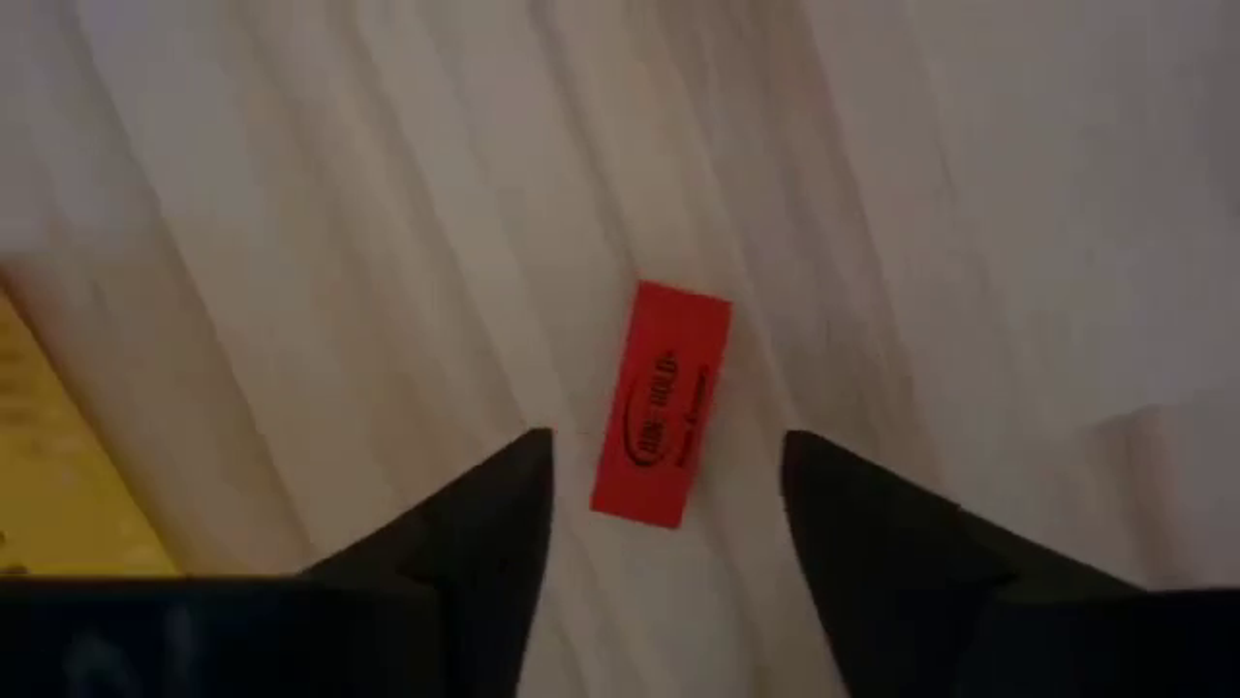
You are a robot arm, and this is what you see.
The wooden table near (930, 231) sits 0.13 m from the camera.
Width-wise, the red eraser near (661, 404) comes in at 0.02 m.
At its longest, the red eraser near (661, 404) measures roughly 0.05 m.
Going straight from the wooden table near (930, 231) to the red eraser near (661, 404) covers 0.07 m.
